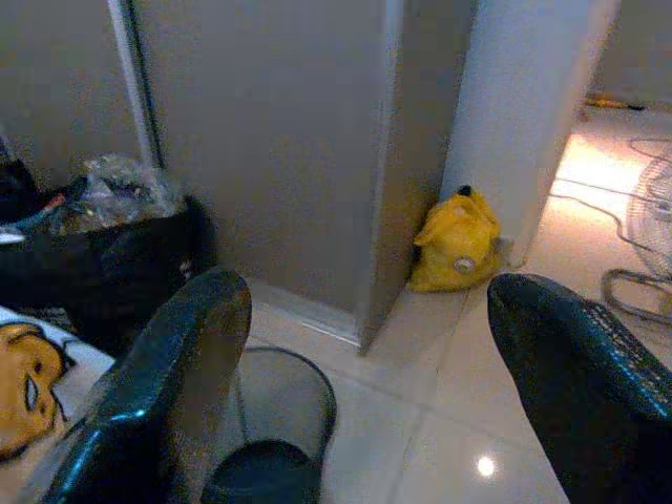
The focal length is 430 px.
Quick one: depth of the surface at [297, 381]? Use a full sentence.
Answer: From the look of it, the surface at [297, 381] is 0.751 meters from the camera.
Quick one: depth of the surface at [103, 221]? Use a full sentence.
Answer: From the look of it, the surface at [103, 221] is 0.962 meters from the camera.
Quick one: depth of the surface at [286, 474]? Use a full sentence.
Answer: From the look of it, the surface at [286, 474] is 0.808 meters from the camera.
Quick one: depth of the surface at [148, 104]? Use a full sentence.
Answer: From the look of it, the surface at [148, 104] is 1.041 meters from the camera.
Quick one: depth of the surface at [66, 291]? Use a full sentence.
Answer: From the look of it, the surface at [66, 291] is 0.940 meters from the camera.
Quick one: depth of the surface at [196, 335]? Use a full sentence.
Answer: From the look of it, the surface at [196, 335] is 0.070 meters from the camera.
